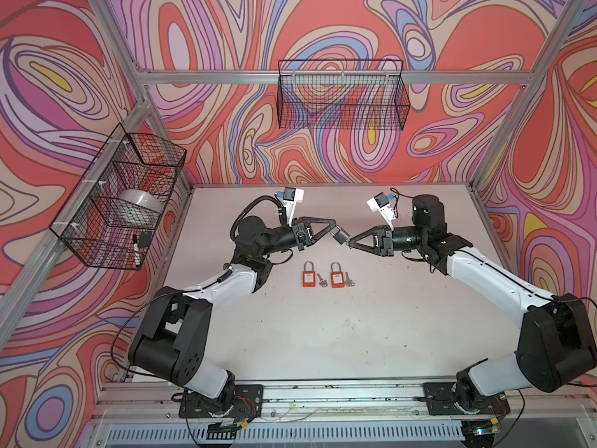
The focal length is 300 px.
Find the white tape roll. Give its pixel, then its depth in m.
(143, 200), 0.748 m
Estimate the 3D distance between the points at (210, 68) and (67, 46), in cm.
34.1
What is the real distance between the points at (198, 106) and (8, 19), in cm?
49.2
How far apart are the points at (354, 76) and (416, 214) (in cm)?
48.5
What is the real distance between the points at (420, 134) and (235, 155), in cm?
70.6
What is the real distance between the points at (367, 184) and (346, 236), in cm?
58.7
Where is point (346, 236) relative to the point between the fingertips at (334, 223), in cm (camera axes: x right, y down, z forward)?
3.1, 3.1, 0.6
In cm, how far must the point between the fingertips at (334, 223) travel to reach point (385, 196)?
13.9
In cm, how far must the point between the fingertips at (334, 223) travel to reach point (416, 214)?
19.0
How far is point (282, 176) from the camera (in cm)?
124.0
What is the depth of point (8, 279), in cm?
54.5
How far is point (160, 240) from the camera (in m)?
1.068
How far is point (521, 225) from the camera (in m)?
1.004
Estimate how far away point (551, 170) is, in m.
0.872
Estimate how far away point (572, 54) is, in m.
0.818
